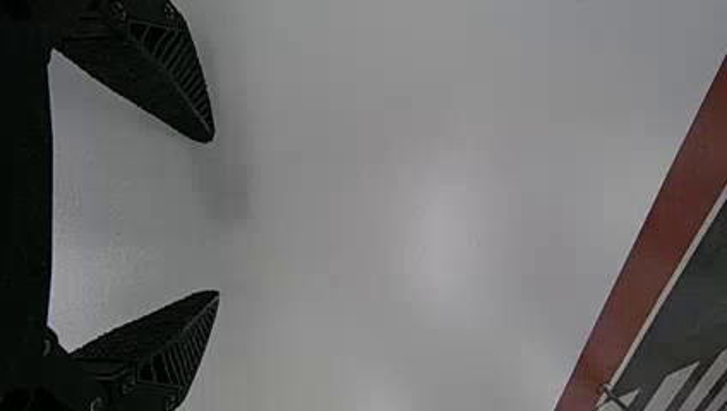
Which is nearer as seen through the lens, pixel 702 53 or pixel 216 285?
pixel 216 285

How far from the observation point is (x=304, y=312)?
248 mm

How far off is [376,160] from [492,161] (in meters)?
0.09

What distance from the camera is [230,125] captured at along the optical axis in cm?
17.6

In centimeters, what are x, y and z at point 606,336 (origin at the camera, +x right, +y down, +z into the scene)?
(163.8, 89.7, 248.4)

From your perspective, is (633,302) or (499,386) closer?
(499,386)

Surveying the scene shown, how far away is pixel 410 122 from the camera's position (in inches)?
8.39

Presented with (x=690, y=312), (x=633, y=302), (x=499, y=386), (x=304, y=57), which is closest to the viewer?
(x=304, y=57)

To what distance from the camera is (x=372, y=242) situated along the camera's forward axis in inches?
9.59

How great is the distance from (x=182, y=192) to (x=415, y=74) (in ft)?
0.44

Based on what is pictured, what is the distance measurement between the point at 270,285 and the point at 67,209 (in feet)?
0.36

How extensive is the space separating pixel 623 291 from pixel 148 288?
2.75m

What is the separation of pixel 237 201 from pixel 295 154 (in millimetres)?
39

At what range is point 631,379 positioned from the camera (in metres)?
3.02

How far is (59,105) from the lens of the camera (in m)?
0.15

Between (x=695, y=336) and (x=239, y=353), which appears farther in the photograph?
(x=695, y=336)

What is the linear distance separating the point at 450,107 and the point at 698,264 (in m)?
3.21

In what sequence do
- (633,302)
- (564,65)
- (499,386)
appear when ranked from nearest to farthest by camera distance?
(564,65)
(499,386)
(633,302)

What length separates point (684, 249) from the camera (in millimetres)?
2341

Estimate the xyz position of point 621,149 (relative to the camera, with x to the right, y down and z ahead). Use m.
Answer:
(0.212, -0.045, 0.302)

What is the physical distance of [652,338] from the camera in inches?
109.90

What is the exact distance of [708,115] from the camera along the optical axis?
1760 mm

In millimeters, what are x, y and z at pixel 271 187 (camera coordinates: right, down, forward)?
(-49, -9, 198)
